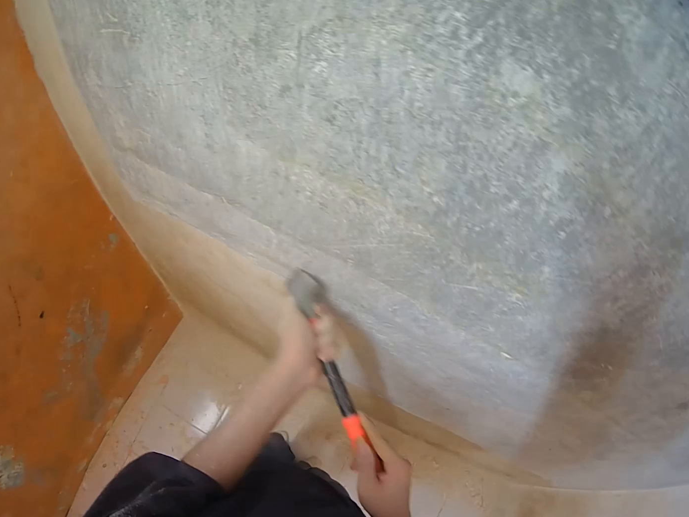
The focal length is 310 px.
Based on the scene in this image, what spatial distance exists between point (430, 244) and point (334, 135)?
114mm

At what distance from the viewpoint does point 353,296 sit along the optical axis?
386 mm

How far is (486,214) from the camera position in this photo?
0.634 feet

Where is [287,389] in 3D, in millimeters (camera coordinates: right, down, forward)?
(-67, 158, 341)

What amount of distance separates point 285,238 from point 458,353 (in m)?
0.268

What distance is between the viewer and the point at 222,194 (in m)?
0.343

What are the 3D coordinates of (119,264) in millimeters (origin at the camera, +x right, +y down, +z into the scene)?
(-727, 6, 803)

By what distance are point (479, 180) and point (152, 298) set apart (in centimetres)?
127.5

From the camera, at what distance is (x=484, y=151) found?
0.160 meters

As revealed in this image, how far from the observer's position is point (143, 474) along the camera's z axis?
0.720 ft

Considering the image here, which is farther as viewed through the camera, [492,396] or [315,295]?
[492,396]

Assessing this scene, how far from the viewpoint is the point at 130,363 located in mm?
1069

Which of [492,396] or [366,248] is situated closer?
[366,248]

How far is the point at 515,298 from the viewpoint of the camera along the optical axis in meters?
0.237

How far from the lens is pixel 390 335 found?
0.430 metres

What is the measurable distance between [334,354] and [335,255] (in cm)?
14.0

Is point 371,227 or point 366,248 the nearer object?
point 371,227

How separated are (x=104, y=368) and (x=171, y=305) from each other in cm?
44.6

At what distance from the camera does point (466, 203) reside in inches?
7.71

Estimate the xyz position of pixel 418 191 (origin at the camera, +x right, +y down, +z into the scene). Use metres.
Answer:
(0.052, -0.047, 0.209)

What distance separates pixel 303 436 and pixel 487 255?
135.9 centimetres

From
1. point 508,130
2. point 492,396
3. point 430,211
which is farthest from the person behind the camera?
point 492,396

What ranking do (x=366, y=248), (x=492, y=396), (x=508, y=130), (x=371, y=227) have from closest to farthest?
1. (x=508, y=130)
2. (x=371, y=227)
3. (x=366, y=248)
4. (x=492, y=396)
